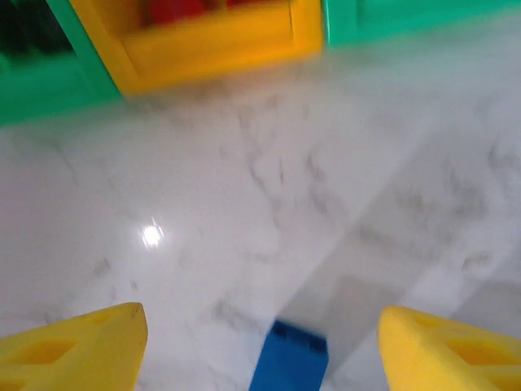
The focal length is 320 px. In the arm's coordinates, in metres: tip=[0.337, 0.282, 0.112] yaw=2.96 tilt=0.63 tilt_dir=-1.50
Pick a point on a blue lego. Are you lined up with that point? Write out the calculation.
Blue lego: at (294, 358)
Going straight down, the gripper lands at: (293, 288)
Offset right in the picture ≈ 0.002 m
Offset up in the picture ≈ -0.029 m
Picture right, in the arm's axes = (cos(yaw), sin(yaw)) = (cos(2.96), sin(2.96)) = (-0.984, 0.181)
Picture up, in the arm's axes = (-sin(yaw), cos(yaw)) = (-0.181, -0.984)
Move = offset right × picture right + offset up × picture up = 0.002 × (-0.984, 0.181) + (-0.029) × (-0.181, -0.984) = (0.003, 0.029) m
Target = tip + move = (0.337, 0.282) + (0.003, 0.029) = (0.340, 0.311) m
Length of the move = √(0.003² + 0.029²) = 0.029 m
Lined up (within 0.02 m)? 0.029 ≥ 0.02, so no
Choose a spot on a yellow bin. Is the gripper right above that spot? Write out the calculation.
Yellow bin: at (145, 57)
Going straight down, the gripper lands at: (293, 288)
Offset right in the picture ≈ -0.074 m
Offset up in the picture ≈ 0.127 m
Picture right, in the arm's axes = (cos(yaw), sin(yaw)) = (cos(2.96), sin(2.96)) = (-0.984, 0.181)
Picture up, in the arm's axes = (-sin(yaw), cos(yaw)) = (-0.181, -0.984)
Move = offset right × picture right + offset up × picture up = -0.074 × (-0.984, 0.181) + 0.127 × (-0.181, -0.984) = (0.050, -0.138) m
Target = tip + move = (0.337, 0.282) + (0.050, -0.138) = (0.387, 0.144) m
Length of the move = √(0.050² + (-0.138)²) = 0.147 m
Lined up (within 0.02 m)? 0.147 ≥ 0.02, so no
